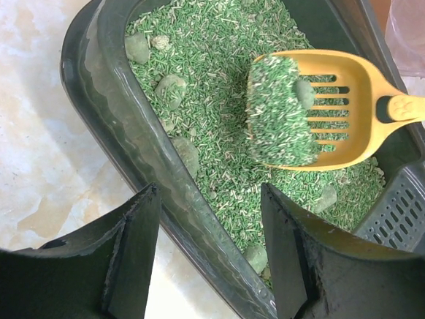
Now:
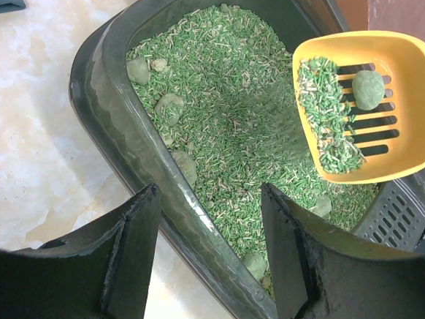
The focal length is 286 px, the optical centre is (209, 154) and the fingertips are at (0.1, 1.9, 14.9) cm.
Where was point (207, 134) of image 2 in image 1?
[210, 119]
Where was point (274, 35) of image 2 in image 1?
[286, 11]
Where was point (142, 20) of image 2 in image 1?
out of view
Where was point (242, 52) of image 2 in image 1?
[250, 29]
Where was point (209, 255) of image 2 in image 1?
[212, 251]
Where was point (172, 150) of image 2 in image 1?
[173, 136]
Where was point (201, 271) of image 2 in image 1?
[201, 266]
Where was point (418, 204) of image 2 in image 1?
out of view
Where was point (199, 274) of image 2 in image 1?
[199, 267]
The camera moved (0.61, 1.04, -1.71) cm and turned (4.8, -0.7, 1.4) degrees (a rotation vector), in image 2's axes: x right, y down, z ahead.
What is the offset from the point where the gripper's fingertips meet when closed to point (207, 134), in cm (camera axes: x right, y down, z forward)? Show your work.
Same point in image 1: (210, 119)
Lens distortion: small
Corrected for the turn = (210, 119) rotated by (-4.8, 0.7, -1.4) degrees = (213, 143)
Disparity in y = 143 - 134 = 9 px, too small to triangulate
Depth ≈ 29.1 cm
Right of the camera = (x - centre x) × depth / focal length = (207 - 209) × 29.1 / 286 = -0.2 cm
Down from the camera = (y - centre y) × depth / focal length = (134 - 154) × 29.1 / 286 = -2.0 cm
From the fingertips = (right, down, depth) - fingertips = (-0.2, -2.0, 29.1) - (0.1, 1.9, 14.9) = (-0.3, -3.9, 14.2) cm
Between the fingers? no
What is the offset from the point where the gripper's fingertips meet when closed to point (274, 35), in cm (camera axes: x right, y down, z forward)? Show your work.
Same point in image 1: (286, 11)
Lens distortion: small, but the parallax is too slight for a reliable depth
Depth ≈ 33.7 cm
Right of the camera ≈ 7.8 cm
Down from the camera ≈ -14.1 cm
From the fingertips = (right, down, depth) - fingertips = (7.8, -14.1, 33.7) - (0.1, 1.9, 14.9) = (7.7, -16.0, 18.8) cm
Between the fingers? no
